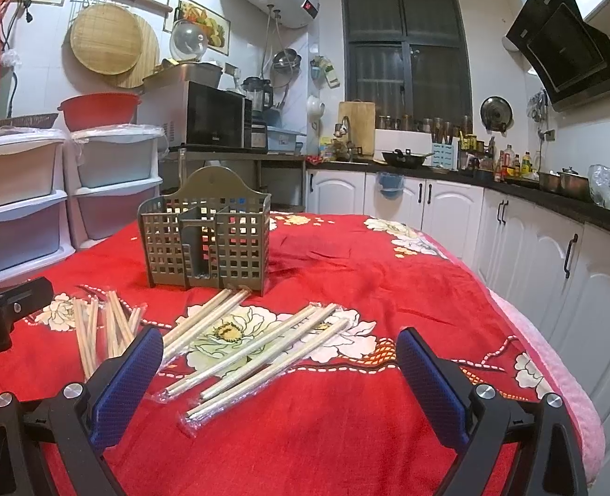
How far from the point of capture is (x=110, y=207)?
720 mm

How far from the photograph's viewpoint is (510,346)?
0.789 ft

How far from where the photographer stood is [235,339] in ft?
0.88

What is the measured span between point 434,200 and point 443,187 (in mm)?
110

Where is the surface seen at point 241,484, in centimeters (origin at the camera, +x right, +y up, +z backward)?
(-3.3, -13.7, -12.1)

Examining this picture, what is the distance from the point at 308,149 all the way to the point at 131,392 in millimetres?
2360

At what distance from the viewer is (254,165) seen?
2.07 metres

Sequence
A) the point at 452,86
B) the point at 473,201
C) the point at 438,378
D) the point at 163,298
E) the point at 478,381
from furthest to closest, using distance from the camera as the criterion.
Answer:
the point at 452,86
the point at 473,201
the point at 163,298
the point at 478,381
the point at 438,378

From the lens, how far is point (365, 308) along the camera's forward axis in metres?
0.33

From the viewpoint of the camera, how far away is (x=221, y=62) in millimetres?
1488

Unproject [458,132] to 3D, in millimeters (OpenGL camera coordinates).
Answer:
(1294, 951, -1995)

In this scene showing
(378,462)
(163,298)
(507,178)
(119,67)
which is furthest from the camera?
(507,178)

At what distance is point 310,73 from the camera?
6.830 ft

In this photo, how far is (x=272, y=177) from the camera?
2.08 meters

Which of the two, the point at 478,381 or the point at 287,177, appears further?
the point at 287,177

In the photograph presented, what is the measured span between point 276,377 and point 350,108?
2.44 meters

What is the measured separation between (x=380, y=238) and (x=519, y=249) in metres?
0.83

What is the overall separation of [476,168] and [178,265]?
86.90 inches

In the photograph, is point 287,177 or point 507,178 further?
point 287,177

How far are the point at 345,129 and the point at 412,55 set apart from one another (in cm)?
111.0

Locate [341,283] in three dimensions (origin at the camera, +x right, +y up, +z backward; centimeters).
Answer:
(5.0, -4.8, -39.0)

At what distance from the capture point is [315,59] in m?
2.07
